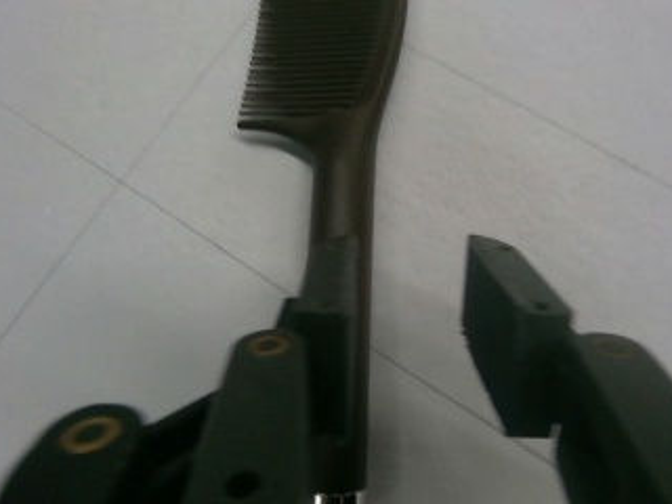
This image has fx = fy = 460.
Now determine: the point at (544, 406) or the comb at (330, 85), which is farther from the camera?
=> the comb at (330, 85)
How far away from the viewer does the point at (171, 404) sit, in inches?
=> about 5.7 in
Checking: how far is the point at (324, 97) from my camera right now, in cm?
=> about 14.7 cm
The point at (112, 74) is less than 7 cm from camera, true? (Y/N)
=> N
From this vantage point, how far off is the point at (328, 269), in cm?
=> about 8.8 cm
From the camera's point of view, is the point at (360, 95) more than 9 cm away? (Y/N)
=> Y
